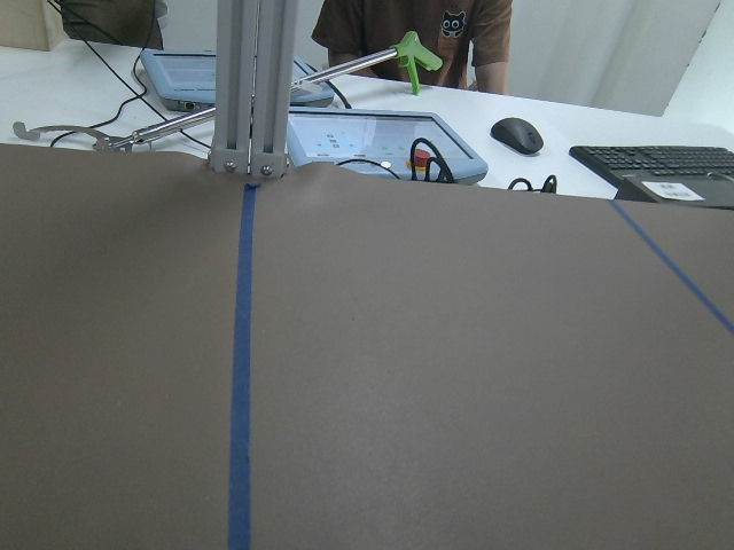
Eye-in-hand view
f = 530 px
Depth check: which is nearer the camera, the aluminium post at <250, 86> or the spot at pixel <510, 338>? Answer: spot at pixel <510, 338>
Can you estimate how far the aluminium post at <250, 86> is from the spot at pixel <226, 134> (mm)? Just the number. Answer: 48
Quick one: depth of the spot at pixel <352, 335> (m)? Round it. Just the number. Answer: 0.35
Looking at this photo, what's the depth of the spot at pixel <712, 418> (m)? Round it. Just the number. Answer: 0.35
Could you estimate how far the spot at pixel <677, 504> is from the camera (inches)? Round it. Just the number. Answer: 11
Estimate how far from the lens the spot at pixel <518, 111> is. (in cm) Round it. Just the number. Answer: 112
